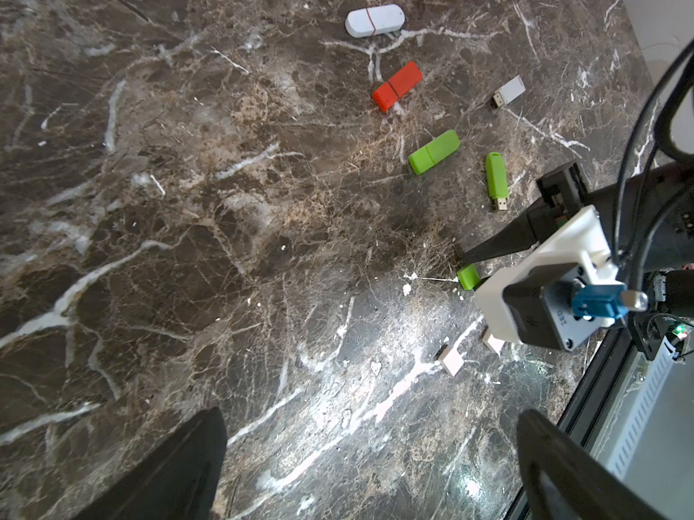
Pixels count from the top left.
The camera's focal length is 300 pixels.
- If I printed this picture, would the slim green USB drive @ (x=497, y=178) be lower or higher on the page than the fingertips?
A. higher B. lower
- A
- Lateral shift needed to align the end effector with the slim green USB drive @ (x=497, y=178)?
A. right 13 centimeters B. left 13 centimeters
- A
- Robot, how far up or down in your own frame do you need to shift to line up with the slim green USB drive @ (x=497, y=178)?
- Up 2 centimeters
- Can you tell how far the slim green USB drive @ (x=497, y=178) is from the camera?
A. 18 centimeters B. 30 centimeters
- B
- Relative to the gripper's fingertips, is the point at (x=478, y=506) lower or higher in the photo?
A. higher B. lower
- B
